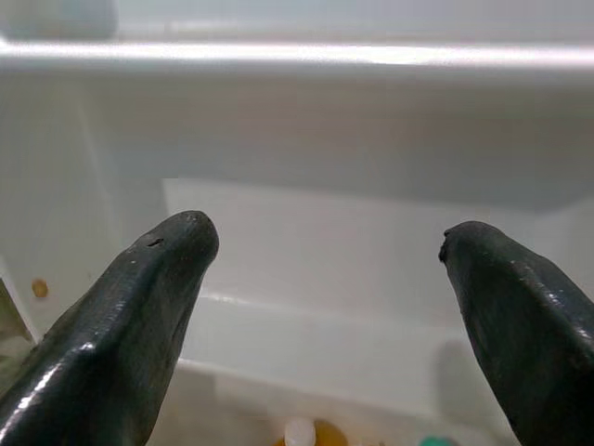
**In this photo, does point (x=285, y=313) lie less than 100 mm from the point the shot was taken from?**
no

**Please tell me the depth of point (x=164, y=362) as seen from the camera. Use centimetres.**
7.3 cm

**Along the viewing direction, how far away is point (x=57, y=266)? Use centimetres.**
24.5 cm

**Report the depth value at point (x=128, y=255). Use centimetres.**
7.5 cm

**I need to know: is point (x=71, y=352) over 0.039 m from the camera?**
yes

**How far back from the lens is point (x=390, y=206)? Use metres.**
0.209 m

